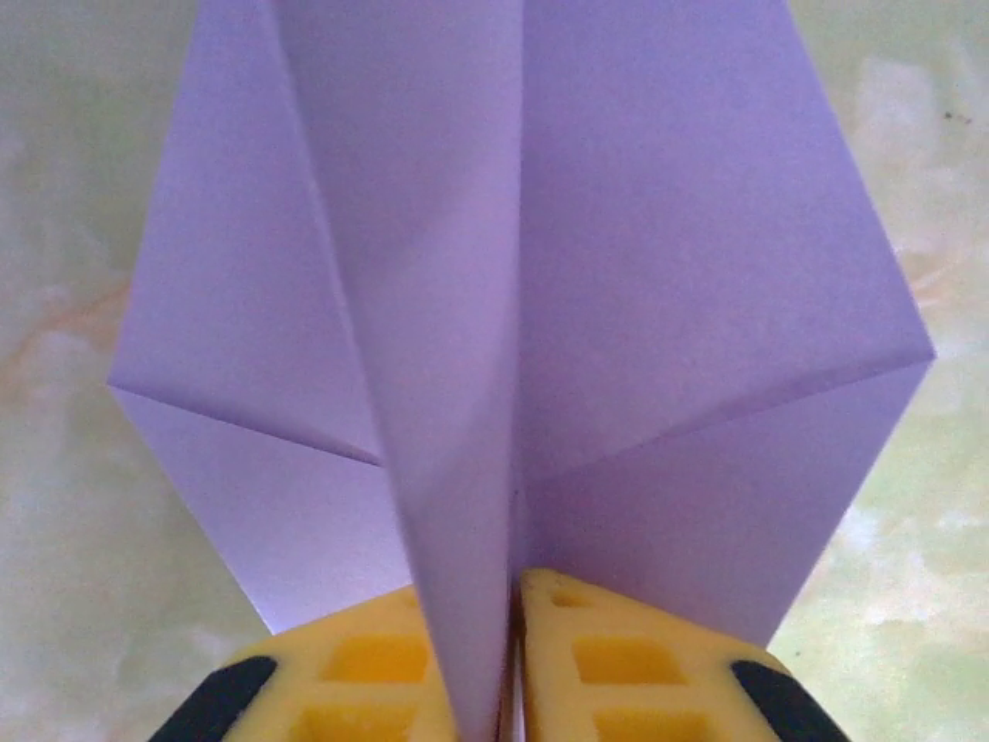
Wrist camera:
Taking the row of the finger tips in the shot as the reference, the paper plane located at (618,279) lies above it.
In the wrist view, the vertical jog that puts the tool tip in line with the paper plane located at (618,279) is 4 cm up.
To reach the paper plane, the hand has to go right.
